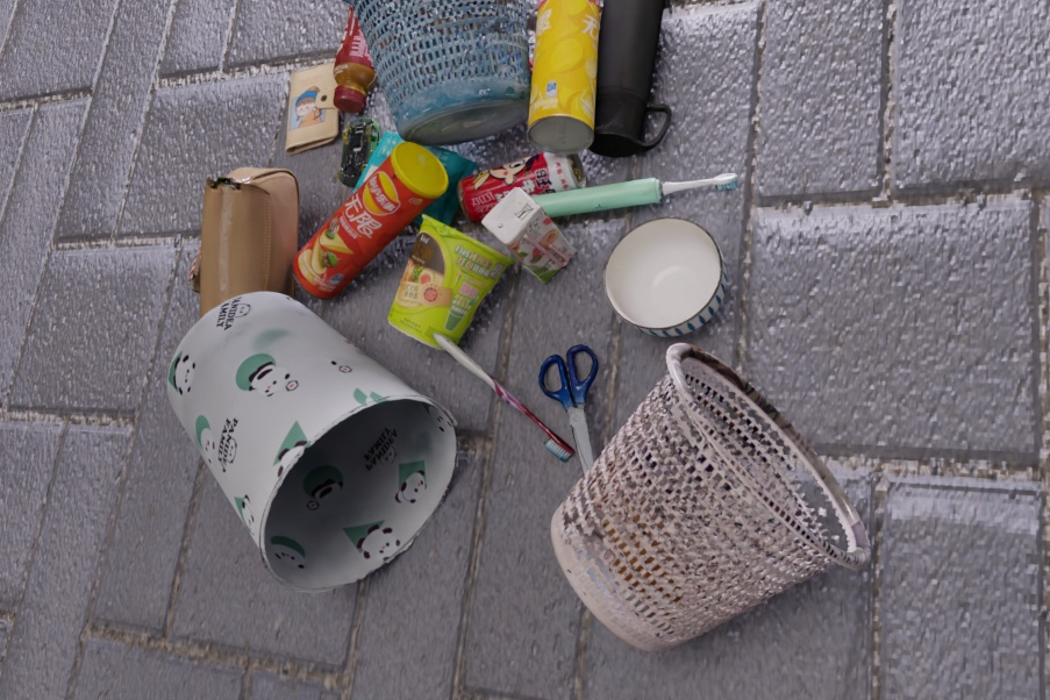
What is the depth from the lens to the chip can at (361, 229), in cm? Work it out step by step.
Edge pixels: (301, 287), (434, 155)
Actual size parallel to the image plane ≈ 21.0 cm
Size in pixels = √((434 − 301)² + (287 − 155)²) = 187 px
Focal length ≈ 1070 px
Distance from the camera = focal length × actual size ÷ size in pixels = 1070 × 21.0 ÷ 187 = 120.2 cm
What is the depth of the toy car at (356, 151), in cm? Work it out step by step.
Edge pixels: (371, 118), (340, 181)
Actual size parallel to the image plane ≈ 8.7 cm
Size in pixels = √((371 − 340)² + (181 − 118)²) = 70 px
Distance from the camera = focal length × actual size ÷ size in pixels = 1070 × 8.7 ÷ 70 = 133.0 cm
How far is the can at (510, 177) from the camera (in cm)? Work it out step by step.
Edge pixels: (460, 203), (580, 161)
Actual size parallel to the image plane ≈ 14.0 cm
Size in pixels = √((580 − 460)² + (203 − 161)²) = 127 px
Distance from the camera = focal length × actual size ÷ size in pixels = 1070 × 14.0 ÷ 127 = 118.0 cm
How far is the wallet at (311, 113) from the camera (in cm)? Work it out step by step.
Edge pixels: (312, 66), (311, 148)
Actual size parallel to the image plane ≈ 10.6 cm
Size in pixels = √((312 − 311)² + (148 − 66)²) = 82 px
Distance from the camera = focal length × actual size ÷ size in pixels = 1070 × 10.6 ÷ 82 = 138.3 cm
